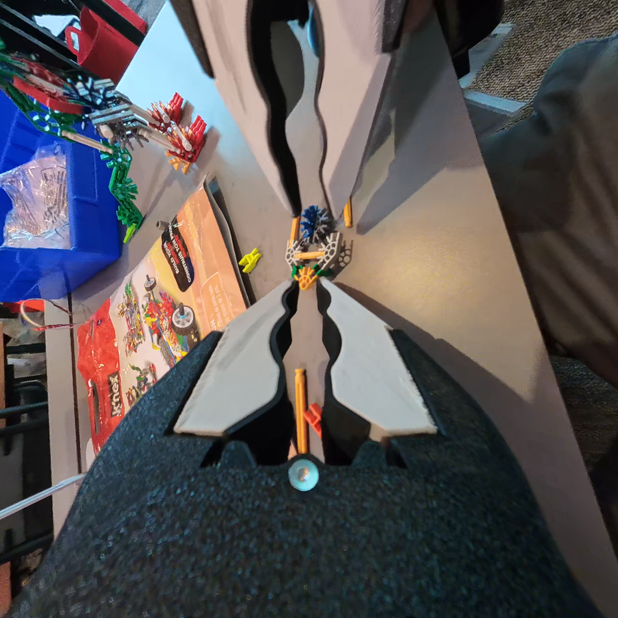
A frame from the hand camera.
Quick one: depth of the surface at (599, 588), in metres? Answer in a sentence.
From the viewpoint of this photo, the surface at (599, 588) is 0.096 metres away.
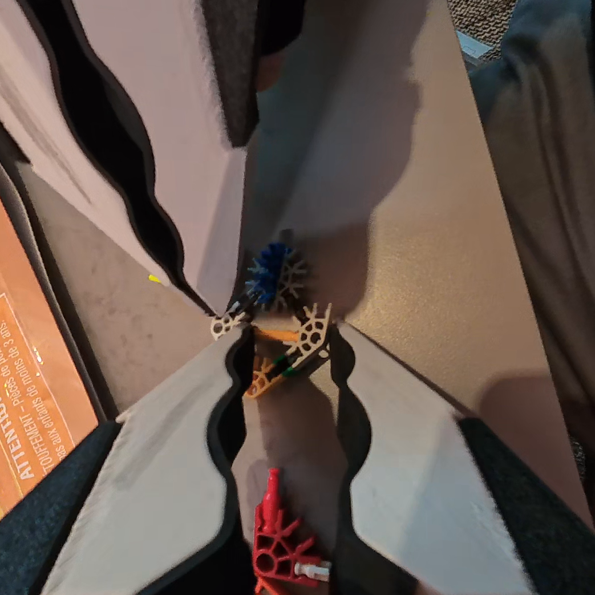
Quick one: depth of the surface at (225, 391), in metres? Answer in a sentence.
From the viewpoint of this photo, the surface at (225, 391) is 0.100 metres away.
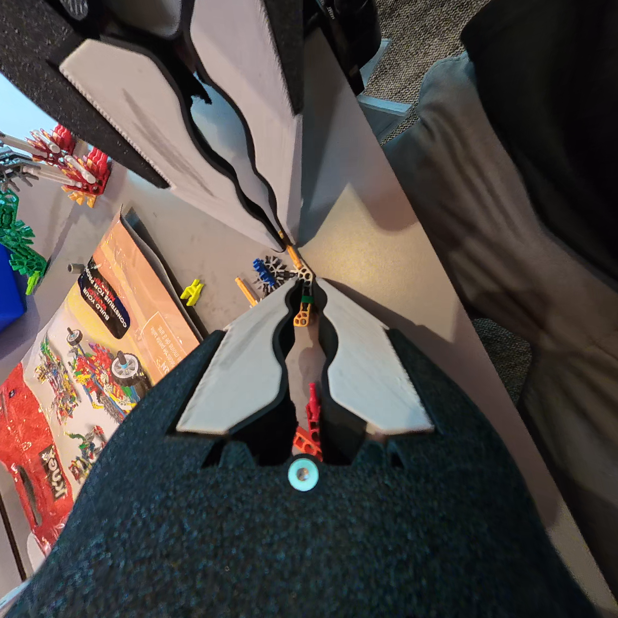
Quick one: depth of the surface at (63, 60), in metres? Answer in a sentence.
From the viewpoint of this photo, the surface at (63, 60) is 0.075 metres away.
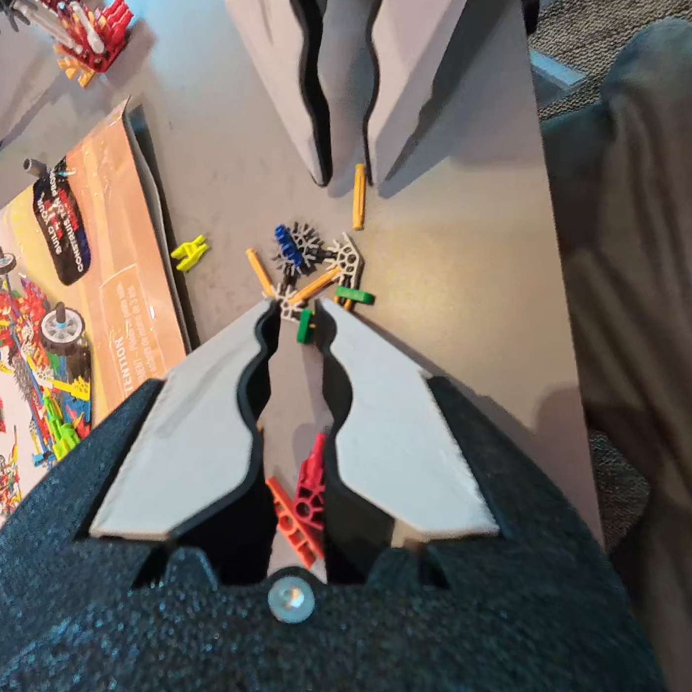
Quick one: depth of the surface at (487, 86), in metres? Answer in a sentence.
From the viewpoint of this photo, the surface at (487, 86) is 0.150 metres away.
